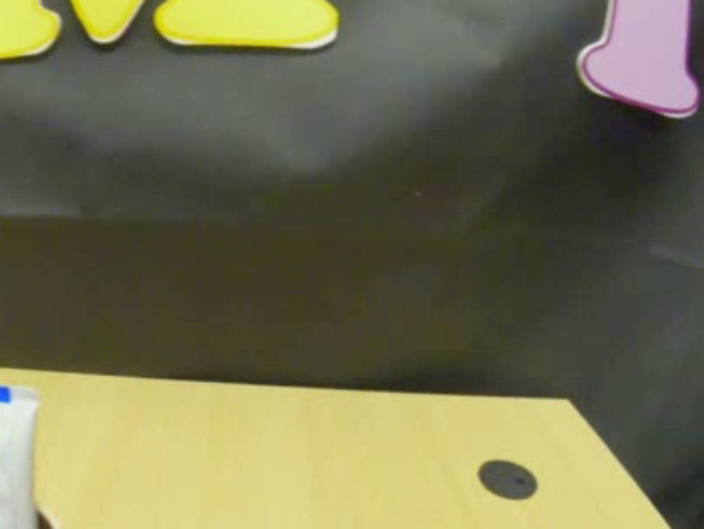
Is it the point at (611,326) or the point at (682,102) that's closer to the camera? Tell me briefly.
the point at (682,102)
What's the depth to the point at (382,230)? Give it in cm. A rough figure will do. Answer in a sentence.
I'd say 51 centimetres.
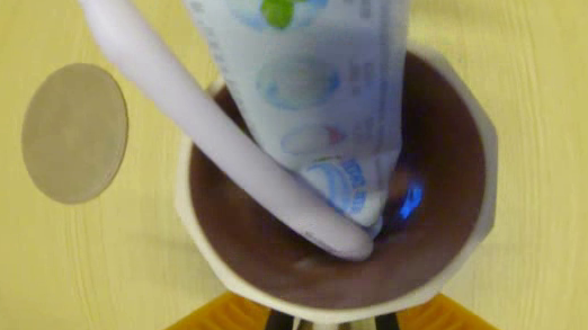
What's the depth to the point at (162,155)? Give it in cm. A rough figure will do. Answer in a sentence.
I'd say 19 centimetres.
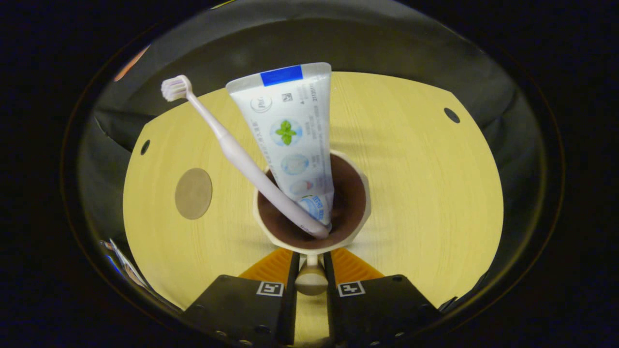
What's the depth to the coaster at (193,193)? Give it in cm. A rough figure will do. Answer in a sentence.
I'd say 21 centimetres.
